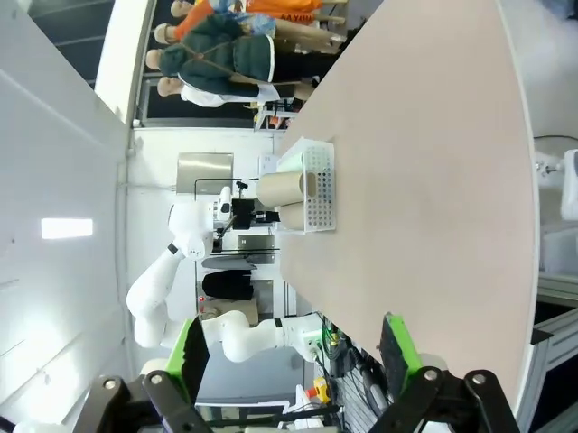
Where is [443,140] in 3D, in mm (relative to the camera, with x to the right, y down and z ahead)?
(179, -103, 347)

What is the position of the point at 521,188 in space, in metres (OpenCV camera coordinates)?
(0.207, -0.036, 0.243)

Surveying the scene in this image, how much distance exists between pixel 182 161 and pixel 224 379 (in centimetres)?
300.1

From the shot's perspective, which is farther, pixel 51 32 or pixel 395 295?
pixel 51 32

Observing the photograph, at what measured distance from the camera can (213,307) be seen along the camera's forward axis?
4.138 metres

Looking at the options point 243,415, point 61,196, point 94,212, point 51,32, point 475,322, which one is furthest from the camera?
point 51,32

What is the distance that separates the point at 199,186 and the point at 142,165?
830mm

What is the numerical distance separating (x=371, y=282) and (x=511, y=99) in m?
0.375

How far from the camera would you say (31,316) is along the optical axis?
67.64 inches

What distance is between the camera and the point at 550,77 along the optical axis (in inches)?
33.01

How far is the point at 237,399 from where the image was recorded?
13.712 feet

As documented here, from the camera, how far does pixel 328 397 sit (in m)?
1.065

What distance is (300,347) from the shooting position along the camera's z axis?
46.06 inches

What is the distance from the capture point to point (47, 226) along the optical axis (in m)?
2.017

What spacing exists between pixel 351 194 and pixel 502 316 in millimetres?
399

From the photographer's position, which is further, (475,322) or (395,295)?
(395,295)

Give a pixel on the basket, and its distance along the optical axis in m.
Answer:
(318, 185), 0.683 m

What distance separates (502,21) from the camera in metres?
0.230
